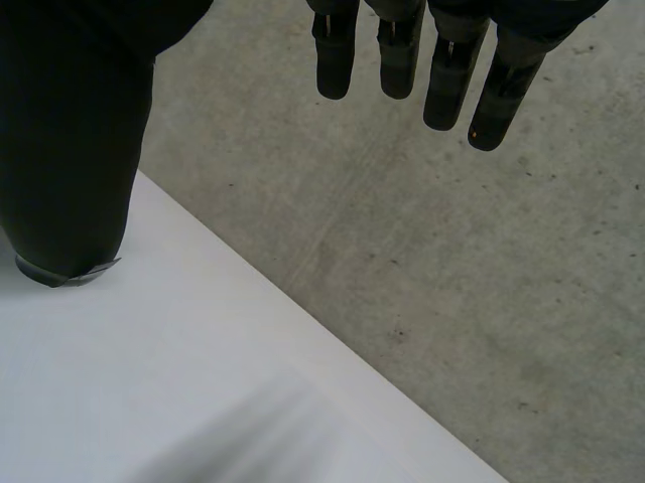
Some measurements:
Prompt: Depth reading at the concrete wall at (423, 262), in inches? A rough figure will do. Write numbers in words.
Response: Twenty-five inches.

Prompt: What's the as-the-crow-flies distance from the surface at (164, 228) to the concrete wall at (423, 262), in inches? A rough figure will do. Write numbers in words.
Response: Seventeen inches.

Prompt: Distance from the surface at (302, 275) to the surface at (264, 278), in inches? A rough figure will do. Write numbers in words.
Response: Three inches.

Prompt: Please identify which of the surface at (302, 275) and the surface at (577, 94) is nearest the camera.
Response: The surface at (577, 94).

